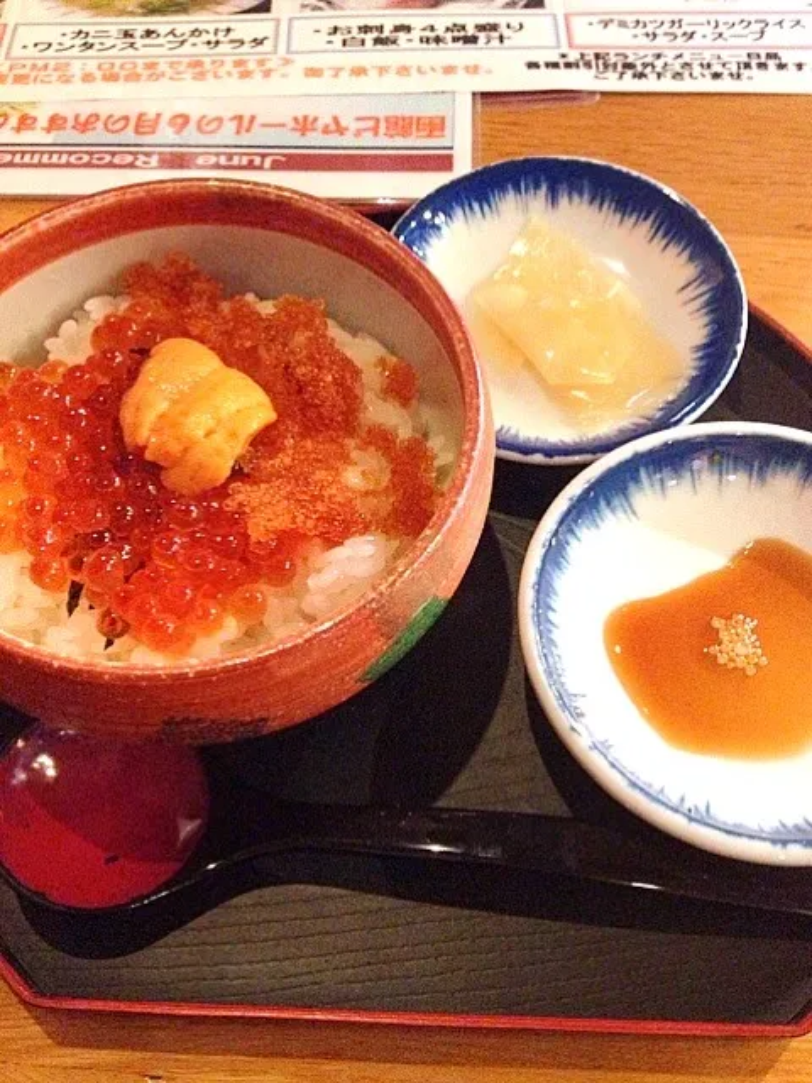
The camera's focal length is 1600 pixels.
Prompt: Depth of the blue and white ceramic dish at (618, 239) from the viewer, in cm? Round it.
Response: 43 cm.

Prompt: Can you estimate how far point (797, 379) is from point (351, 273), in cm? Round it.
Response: 12 cm.

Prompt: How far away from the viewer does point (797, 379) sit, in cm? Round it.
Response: 40 cm.

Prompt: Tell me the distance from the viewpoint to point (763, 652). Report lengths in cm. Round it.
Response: 37 cm.

